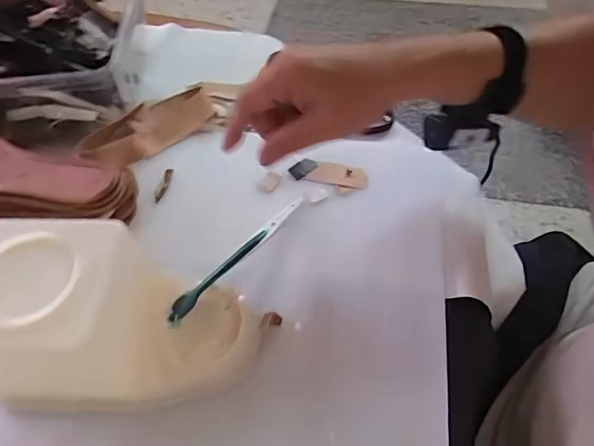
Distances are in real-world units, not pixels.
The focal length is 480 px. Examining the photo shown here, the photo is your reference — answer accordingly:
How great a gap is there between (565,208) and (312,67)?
1.226 meters

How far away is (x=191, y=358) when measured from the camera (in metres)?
0.357

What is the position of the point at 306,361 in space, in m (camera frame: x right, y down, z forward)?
(0.009, 0.123, 0.432)

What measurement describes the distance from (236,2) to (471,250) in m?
1.811

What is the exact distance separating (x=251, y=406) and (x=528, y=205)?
115.4 centimetres

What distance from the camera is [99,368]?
1.106ft

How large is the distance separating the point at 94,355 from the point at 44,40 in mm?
379

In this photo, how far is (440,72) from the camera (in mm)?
371

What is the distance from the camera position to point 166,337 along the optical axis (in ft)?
1.148

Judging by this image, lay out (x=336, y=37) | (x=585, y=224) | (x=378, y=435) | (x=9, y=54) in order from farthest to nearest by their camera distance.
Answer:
(x=336, y=37) > (x=585, y=224) > (x=9, y=54) > (x=378, y=435)

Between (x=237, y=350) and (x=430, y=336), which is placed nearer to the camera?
(x=237, y=350)

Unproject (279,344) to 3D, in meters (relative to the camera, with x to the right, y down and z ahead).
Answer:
(-0.015, 0.108, 0.429)

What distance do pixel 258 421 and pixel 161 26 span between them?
552mm

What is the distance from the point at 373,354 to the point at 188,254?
283mm

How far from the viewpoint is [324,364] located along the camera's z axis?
0.434 m

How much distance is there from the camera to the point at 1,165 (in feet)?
1.522

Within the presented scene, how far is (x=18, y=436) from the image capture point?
0.373 m

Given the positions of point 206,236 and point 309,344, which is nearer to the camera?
point 309,344

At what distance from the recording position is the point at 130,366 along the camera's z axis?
0.343 metres

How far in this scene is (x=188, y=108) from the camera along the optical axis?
21.63 inches

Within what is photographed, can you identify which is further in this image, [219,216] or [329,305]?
[219,216]

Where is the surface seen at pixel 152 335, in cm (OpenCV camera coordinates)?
(-10.3, 8.0, 34.5)

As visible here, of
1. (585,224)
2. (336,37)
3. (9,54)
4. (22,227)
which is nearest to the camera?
(22,227)
